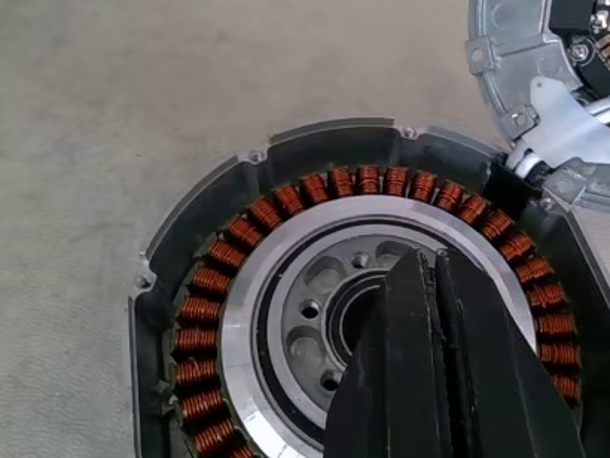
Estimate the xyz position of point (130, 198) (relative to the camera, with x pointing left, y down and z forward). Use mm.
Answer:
(40, -7, 139)

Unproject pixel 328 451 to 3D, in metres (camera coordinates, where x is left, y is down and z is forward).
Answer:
(-0.003, 0.024, 0.067)

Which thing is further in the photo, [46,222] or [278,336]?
[46,222]

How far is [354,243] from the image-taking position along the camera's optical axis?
0.111 metres

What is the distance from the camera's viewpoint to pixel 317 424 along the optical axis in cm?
9.8

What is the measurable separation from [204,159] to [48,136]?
0.039 metres

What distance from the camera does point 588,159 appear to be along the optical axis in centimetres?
10.3

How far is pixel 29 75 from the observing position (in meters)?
0.159

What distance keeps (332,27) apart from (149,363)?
11.0cm

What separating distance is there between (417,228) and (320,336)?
0.027 metres

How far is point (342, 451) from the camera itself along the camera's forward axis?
6.5 cm

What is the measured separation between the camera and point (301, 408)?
9.9cm

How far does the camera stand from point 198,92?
15.6cm

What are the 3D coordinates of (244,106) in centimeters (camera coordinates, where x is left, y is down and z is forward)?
(1.6, -3.2, 15.4)

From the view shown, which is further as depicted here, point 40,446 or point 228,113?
point 228,113

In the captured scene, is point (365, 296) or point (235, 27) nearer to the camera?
point (365, 296)

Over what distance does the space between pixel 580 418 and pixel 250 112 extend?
0.103 meters

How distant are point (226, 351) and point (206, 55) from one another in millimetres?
92

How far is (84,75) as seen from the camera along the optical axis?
0.159 meters

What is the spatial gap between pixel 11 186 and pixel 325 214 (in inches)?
3.04

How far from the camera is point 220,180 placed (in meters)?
0.116
